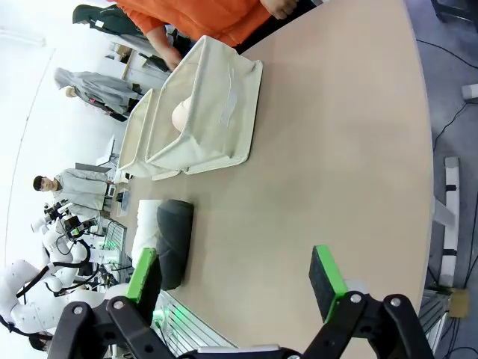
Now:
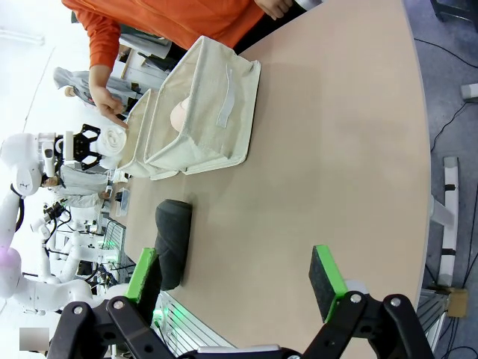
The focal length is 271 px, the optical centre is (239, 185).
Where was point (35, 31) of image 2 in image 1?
[36, 32]
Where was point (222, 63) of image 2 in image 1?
[224, 62]
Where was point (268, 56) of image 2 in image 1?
[270, 55]
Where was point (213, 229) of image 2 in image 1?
[214, 229]
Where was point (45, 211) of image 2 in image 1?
[45, 211]
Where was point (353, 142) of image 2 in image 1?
[356, 141]
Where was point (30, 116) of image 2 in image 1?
[31, 116]
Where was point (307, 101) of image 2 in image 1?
[309, 100]
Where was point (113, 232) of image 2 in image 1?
[114, 232]
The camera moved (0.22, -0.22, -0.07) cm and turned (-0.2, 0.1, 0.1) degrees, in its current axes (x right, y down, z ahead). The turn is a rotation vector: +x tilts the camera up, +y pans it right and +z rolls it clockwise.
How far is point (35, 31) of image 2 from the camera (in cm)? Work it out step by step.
Match in image 1: (36, 32)
Lens distortion: too large to triangulate
Estimated depth ≈ 373.8 cm
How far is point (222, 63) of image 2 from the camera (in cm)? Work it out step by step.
Match in image 1: (224, 62)
Lens distortion: too large to triangulate
Estimated depth ≈ 46.3 cm
